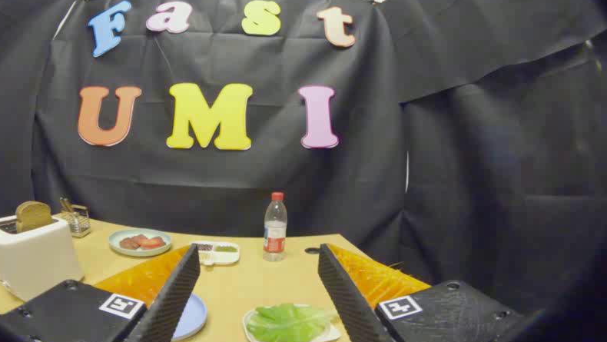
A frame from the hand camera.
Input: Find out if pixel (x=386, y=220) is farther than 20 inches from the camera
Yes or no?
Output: Yes.
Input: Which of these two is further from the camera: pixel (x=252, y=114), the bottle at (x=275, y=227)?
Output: Pixel (x=252, y=114).
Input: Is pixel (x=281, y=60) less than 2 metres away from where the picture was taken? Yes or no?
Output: Yes.
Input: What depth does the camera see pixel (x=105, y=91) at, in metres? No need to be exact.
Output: 0.80 metres.
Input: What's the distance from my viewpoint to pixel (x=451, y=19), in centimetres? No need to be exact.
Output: 69 centimetres.
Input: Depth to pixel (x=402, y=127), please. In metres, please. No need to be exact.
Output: 1.14 metres.
